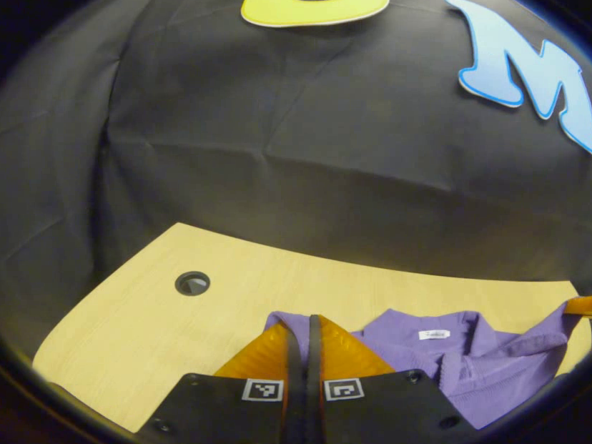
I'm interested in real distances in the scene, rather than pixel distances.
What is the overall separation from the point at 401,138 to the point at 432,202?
0.132 metres

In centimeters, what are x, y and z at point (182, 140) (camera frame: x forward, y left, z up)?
(44.6, 26.1, 20.8)

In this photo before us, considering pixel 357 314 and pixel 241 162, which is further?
pixel 241 162

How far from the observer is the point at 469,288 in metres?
0.352

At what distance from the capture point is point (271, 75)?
0.331 metres

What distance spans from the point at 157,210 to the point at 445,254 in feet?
2.391

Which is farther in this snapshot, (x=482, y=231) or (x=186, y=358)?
(x=482, y=231)

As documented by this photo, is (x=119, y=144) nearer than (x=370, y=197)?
No

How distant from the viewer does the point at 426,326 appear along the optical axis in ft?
0.916

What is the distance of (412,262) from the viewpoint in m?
0.396

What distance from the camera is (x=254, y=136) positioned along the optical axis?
0.390m

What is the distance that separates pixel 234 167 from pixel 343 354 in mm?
416

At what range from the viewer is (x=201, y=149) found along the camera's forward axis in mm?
439

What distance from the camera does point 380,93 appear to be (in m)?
0.287

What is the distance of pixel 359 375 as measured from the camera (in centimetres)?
7.4

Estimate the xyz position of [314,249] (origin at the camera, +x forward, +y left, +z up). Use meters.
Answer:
(0.452, -0.038, -0.063)

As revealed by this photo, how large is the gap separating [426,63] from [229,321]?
53.3cm

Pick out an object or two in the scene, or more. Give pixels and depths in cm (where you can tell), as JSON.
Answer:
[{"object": "table", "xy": [146, 337], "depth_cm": 22.3}, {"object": "small white label", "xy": [434, 334], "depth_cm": 26.1}, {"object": "purple garment", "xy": [469, 364]}]
